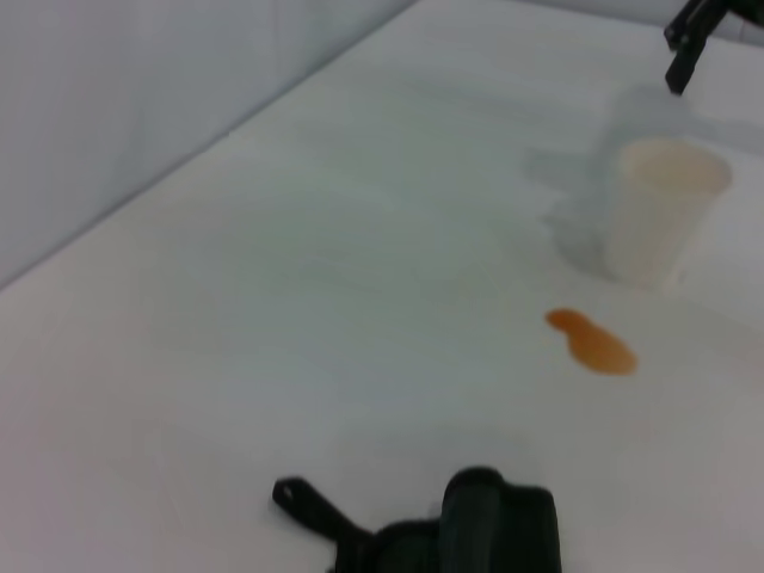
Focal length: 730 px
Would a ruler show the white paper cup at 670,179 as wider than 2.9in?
No
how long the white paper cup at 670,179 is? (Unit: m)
0.096m.
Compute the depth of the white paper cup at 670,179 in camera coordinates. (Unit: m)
It's roughly 0.477m from the lens.
